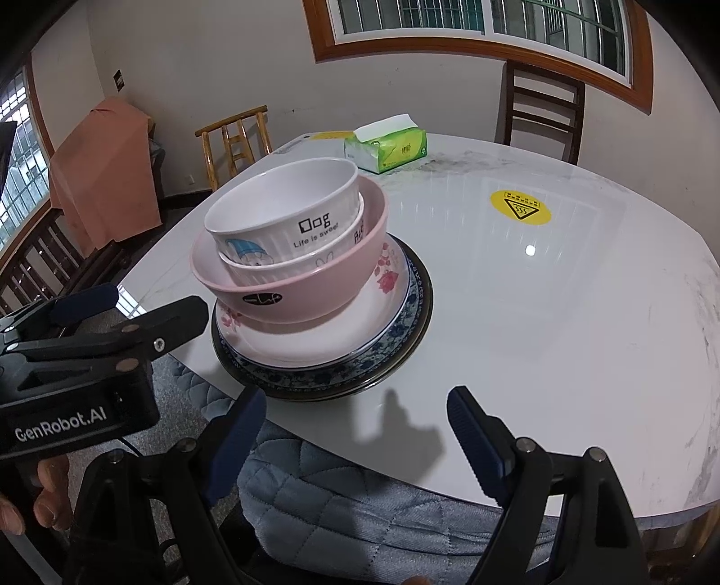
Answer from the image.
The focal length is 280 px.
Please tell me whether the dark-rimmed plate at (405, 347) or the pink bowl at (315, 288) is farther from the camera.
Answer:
dark-rimmed plate
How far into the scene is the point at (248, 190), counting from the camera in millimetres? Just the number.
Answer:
208
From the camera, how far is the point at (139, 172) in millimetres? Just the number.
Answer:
1351
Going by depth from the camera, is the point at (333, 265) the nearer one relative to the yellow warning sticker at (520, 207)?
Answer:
yes
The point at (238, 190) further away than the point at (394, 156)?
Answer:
no
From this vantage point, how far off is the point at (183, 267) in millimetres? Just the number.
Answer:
357
